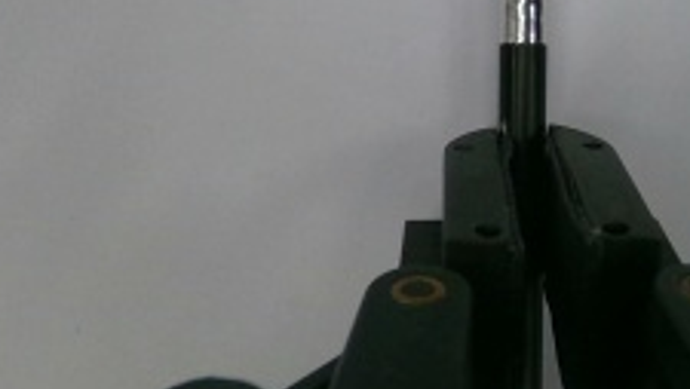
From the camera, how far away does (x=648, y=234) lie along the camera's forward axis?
7.0 centimetres

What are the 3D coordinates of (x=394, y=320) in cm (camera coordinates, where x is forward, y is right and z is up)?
(6.6, 0.5, -1.2)

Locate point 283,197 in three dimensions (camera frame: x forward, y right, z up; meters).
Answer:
(0.120, -0.010, 0.000)

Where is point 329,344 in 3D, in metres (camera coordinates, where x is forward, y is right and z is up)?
(0.121, -0.002, -0.026)

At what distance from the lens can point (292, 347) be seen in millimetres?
122

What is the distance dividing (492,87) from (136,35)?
6.4 cm

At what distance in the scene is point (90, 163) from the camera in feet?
0.418

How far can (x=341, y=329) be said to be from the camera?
0.121 metres

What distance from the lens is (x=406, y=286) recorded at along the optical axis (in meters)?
0.071

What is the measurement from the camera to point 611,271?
70 millimetres

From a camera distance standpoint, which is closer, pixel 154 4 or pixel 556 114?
pixel 556 114

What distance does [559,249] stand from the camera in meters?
0.081

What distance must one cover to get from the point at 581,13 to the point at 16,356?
11.8 centimetres

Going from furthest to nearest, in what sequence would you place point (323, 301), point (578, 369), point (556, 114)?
point (323, 301), point (556, 114), point (578, 369)

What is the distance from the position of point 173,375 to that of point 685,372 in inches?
3.69

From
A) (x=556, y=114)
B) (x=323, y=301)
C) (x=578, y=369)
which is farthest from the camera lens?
(x=323, y=301)

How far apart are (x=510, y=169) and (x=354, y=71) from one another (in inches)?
1.49

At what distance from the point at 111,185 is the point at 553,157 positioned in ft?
0.261

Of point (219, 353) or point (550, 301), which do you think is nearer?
point (550, 301)

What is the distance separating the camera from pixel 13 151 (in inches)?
5.13

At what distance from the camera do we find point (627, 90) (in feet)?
0.347

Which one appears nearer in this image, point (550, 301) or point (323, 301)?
point (550, 301)
